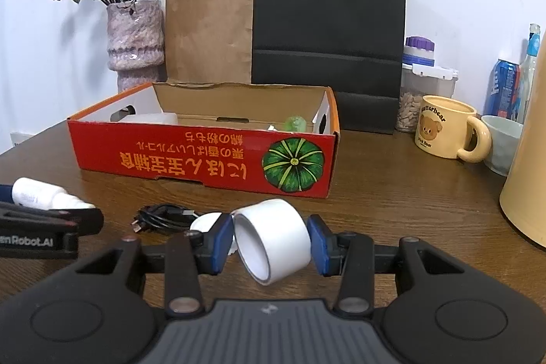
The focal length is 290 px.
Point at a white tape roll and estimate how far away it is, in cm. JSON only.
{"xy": [273, 238], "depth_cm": 12.7}
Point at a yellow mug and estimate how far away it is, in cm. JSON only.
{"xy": [447, 121], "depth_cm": 36.3}
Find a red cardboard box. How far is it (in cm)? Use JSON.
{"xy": [221, 142], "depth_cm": 27.5}
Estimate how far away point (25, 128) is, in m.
0.873
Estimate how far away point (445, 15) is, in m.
0.462
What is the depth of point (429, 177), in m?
0.331
